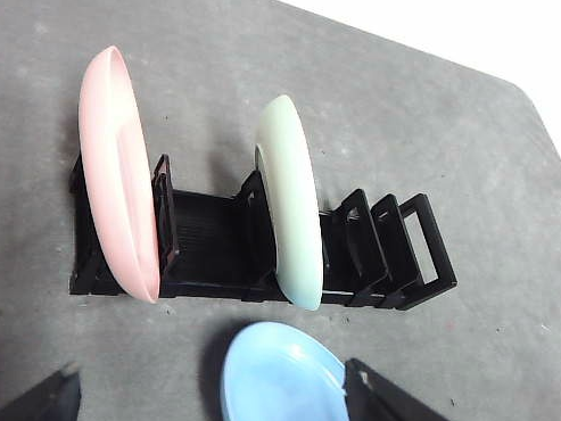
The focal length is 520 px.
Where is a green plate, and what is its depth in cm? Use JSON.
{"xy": [290, 196], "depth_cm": 38.9}
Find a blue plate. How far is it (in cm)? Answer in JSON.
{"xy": [290, 418], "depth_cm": 48.7}
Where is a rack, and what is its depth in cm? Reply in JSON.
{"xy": [205, 241], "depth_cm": 53.0}
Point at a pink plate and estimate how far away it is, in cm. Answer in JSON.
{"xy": [120, 184], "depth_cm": 32.3}
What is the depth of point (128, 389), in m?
0.436
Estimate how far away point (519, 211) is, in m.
0.839
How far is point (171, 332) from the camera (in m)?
0.478
